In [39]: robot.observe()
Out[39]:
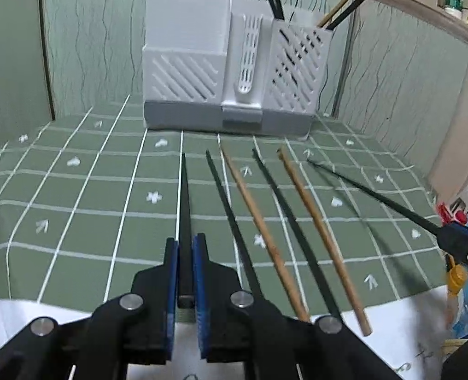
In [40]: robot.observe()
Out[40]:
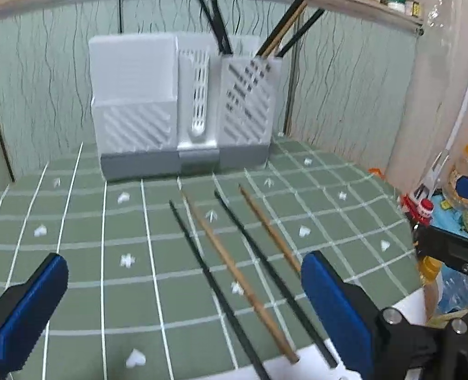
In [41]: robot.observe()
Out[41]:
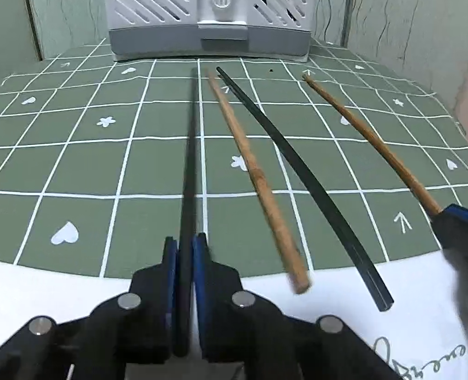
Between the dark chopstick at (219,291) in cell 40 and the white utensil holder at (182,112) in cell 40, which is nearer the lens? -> The dark chopstick.
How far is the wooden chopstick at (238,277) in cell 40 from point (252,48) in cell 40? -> 320 mm.
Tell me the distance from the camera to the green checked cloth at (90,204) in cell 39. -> 236 mm.
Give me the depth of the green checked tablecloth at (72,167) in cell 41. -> 157 mm.
